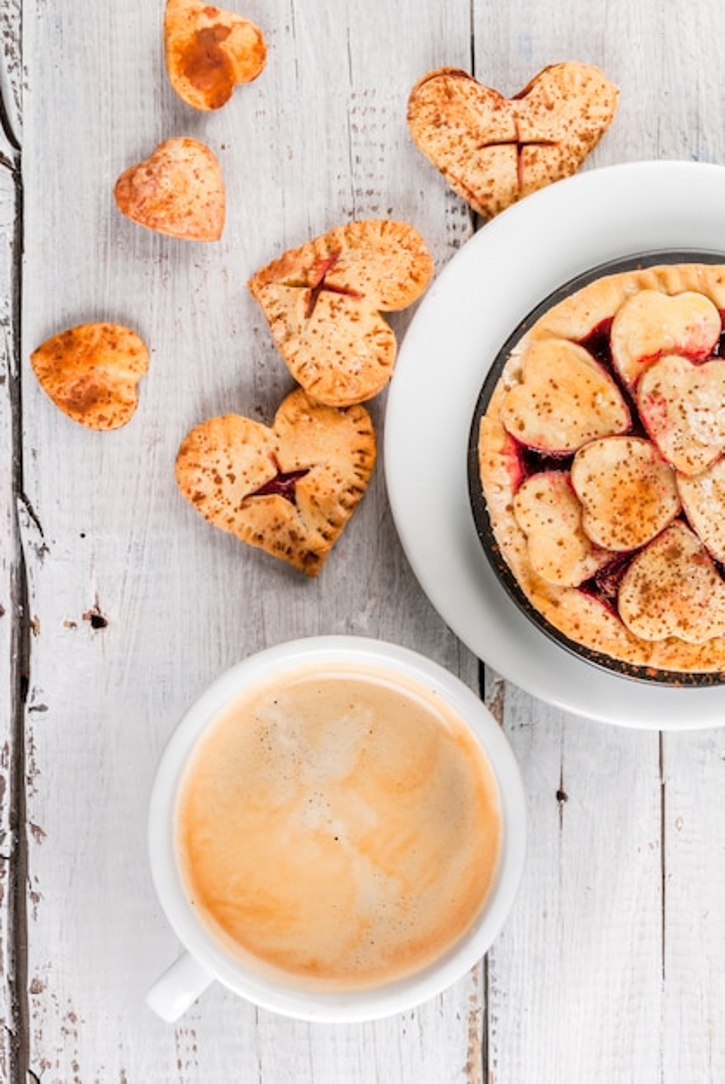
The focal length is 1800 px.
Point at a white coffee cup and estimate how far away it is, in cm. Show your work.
Location: (296, 996)
Endpoints: (175, 1017), (455, 677)
Size in pixels = sqrt((455 - 175)**2 + (1017 - 677)**2) = 440 px
Actual size ~ 12.2 cm
Depth = focal length * actual size / size in pixels = 1800 * 12.2 / 440 = 49.9 cm
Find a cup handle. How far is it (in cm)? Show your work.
Location: (179, 987)
Endpoints: (156, 1013), (199, 963)
Size in pixels = sqrt((199 - 156)**2 + (1013 - 963)**2) = 66 px
Actual size ~ 1.9 cm
Depth = focal length * actual size / size in pixels = 1800 * 1.9 / 66 = 51.8 cm
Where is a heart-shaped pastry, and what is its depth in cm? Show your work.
Location: (509, 130)
Endpoints: (416, 144), (613, 115)
Size in pixels = sqrt((613 - 416)**2 + (144 - 115)**2) = 199 px
Actual size ~ 5.9 cm
Depth = focal length * actual size / size in pixels = 1800 * 5.9 / 199 = 53.4 cm
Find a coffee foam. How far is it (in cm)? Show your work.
Location: (340, 826)
Endpoints: (180, 792), (495, 861)
Size in pixels = sqrt((495 - 180)**2 + (861 - 792)**2) = 322 px
Actual size ~ 9.1 cm
Depth = focal length * actual size / size in pixels = 1800 * 9.1 / 322 = 50.9 cm
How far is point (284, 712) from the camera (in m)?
0.505
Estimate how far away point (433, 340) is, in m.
0.515
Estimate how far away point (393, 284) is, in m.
0.529
